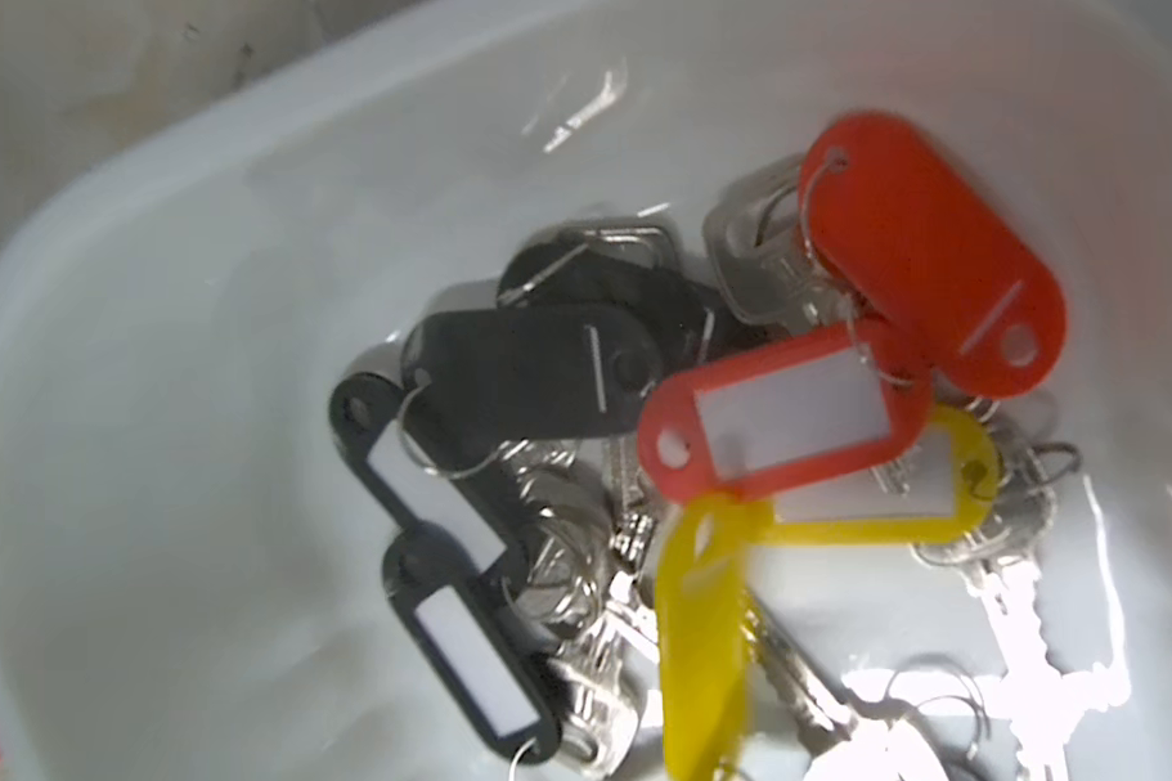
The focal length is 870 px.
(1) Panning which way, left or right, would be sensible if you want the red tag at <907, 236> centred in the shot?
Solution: Right.
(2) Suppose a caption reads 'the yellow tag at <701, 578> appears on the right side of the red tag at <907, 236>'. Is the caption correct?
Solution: No.
